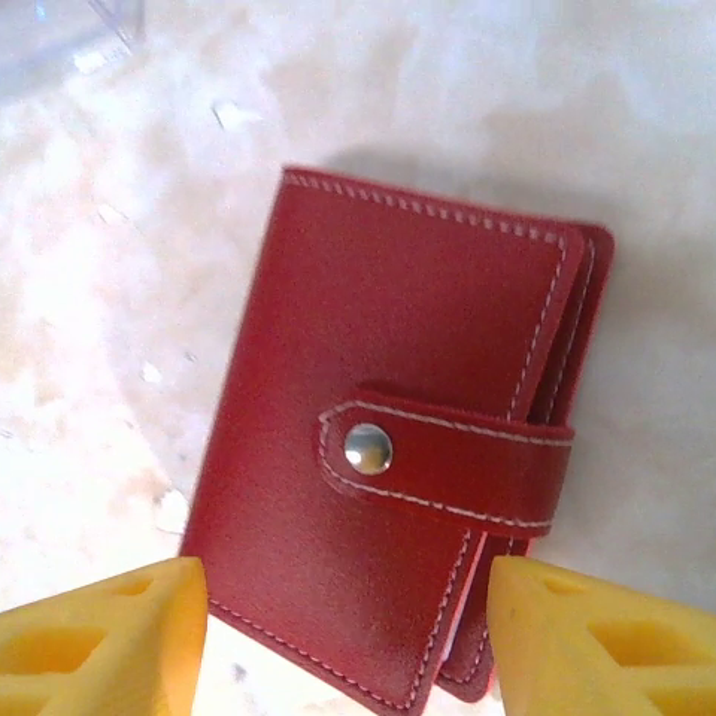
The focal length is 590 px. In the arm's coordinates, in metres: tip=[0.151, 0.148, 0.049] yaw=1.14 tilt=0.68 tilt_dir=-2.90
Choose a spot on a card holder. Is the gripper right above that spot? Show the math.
Card holder: at (397, 448)
Going straight down, the gripper lands at: (405, 550)
Offset right in the picture ≈ 0.000 m
Offset up in the picture ≈ 0.021 m
Picture right, in the arm's axes = (cos(yaw), sin(yaw)) = (cos(1.14), sin(1.14)) = (0.418, 0.909)
Picture up, in the arm's axes = (-sin(yaw), cos(yaw)) = (-0.909, 0.418)
Move = offset right × picture right + offset up × picture up = 0.000 × (0.418, 0.909) + 0.021 × (-0.909, 0.418) = (-0.019, 0.009) m
Goal = tip + move = (0.151, 0.148) + (-0.019, 0.009) = (0.132, 0.157) m
Length of the move = √((-0.019)² + 0.009²) = 0.021 m
Lined up (within 0.02 m)? 0.021 ≥ 0.02, so no
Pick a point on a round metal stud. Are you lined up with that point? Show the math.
Round metal stud: at (367, 445)
Going straight down, the gripper lands at: (405, 550)
Offset right in the picture ≈ -0.005 m
Offset up in the picture ≈ 0.021 m
Picture right, in the arm's axes = (cos(yaw), sin(yaw)) = (cos(1.14), sin(1.14)) = (0.418, 0.909)
Picture up, in the arm's axes = (-sin(yaw), cos(yaw)) = (-0.909, 0.418)
Move = offset right × picture right + offset up × picture up = -0.005 × (0.418, 0.909) + 0.021 × (-0.909, 0.418) = (-0.021, 0.004) m
Goal = tip + move = (0.151, 0.148) + (-0.021, 0.004) = (0.130, 0.152) m
Length of the move = √((-0.021)² + 0.004²) = 0.021 m
Lined up (within 0.02 m)? 0.021 ≥ 0.02, so no
